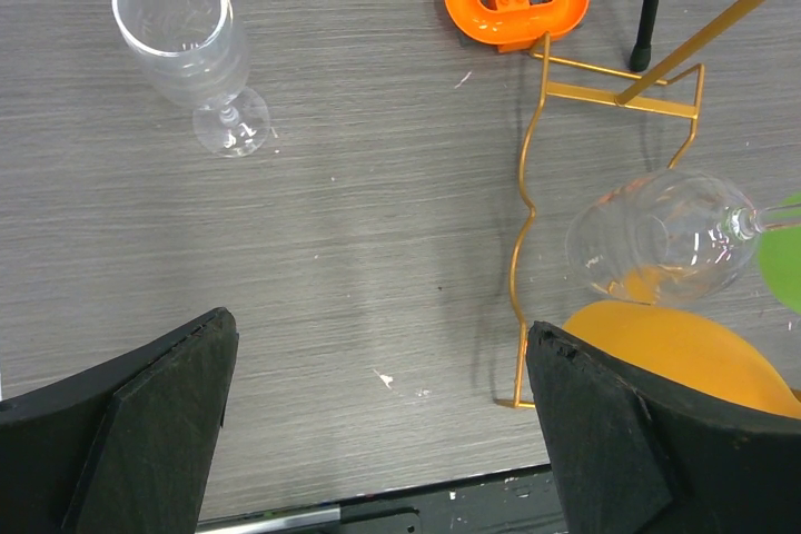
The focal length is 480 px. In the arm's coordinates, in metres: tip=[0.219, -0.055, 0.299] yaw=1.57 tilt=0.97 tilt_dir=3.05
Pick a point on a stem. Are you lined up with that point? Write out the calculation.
Stem: at (751, 221)
Where the gripper would land if lowered straight down: (346, 316)
Error right in the image ~ 0.157 m
Error up in the image ~ 0.041 m
Image right, in the arm's axes = (cos(yaw), sin(yaw)) = (cos(1.57), sin(1.57)) = (0.001, 1.000)
Image up, in the arm's axes = (-sin(yaw), cos(yaw)) = (-1.000, 0.001)
Move = error right * image right + error up * image up = 0.157 * (0.001, 1.000) + 0.041 * (-1.000, 0.001) = (-0.041, 0.157) m
New position = tip + move = (0.219, -0.055) + (-0.041, 0.157) = (0.178, 0.102) m
Length of the move = sqrt((-0.041)**2 + 0.157**2) = 0.162 m
Lined up (within 0.02 m)? 0.162 >= 0.02, so no
